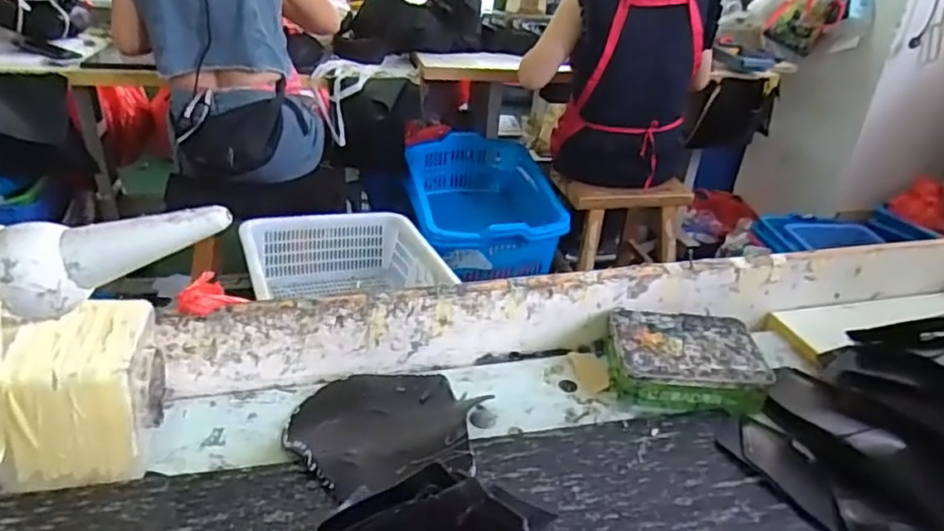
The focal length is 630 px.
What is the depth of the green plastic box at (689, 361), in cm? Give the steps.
Edges: (607, 359), (774, 373)
Real size ≈ 18.0 cm
Size in the image = √((774 − 607)² + (373 − 359)²) = 168 px
Depth = focal length × real size / size in the image = 630 × 18.0 / 168 = 67.5 cm
